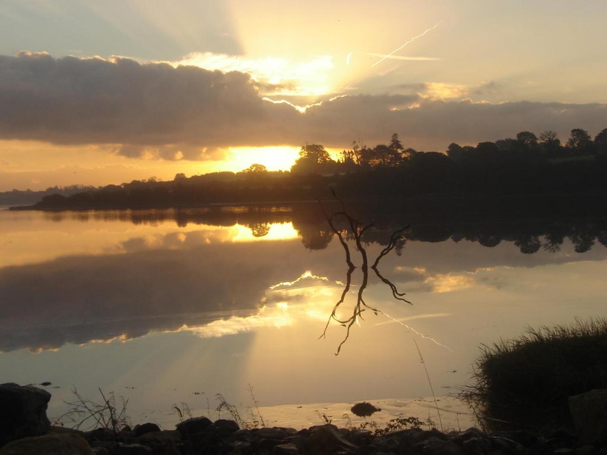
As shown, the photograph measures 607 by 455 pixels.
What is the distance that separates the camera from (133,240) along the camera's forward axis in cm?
3397

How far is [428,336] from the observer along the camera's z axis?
35.7 ft

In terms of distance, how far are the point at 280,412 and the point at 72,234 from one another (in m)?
35.8

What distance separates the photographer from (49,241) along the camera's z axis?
34.8 meters

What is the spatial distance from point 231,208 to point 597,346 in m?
71.4

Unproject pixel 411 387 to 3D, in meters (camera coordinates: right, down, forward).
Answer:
(1.55, 2.29, 8.37)

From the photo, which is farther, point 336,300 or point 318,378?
point 336,300

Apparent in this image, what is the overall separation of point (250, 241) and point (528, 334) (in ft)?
69.5

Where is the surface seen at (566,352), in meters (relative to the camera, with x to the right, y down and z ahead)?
(3.64, 1.74, 8.09)

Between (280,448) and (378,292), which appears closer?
(280,448)

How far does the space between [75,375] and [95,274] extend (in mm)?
12277

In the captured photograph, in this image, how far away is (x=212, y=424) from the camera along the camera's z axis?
21.8 ft

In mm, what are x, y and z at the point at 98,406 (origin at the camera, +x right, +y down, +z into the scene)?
(-2423, 2120, 6918)

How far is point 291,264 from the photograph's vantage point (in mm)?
21328

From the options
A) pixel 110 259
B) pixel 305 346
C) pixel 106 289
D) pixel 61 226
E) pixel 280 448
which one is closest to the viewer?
pixel 280 448

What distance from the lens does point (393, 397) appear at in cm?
802

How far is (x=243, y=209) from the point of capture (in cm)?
7512

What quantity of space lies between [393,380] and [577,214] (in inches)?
1547

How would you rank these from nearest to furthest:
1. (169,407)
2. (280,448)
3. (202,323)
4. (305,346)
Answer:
(280,448), (169,407), (305,346), (202,323)

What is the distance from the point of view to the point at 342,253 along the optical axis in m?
24.2

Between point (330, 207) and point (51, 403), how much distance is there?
53.7 metres

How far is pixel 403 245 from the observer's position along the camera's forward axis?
26.0 metres
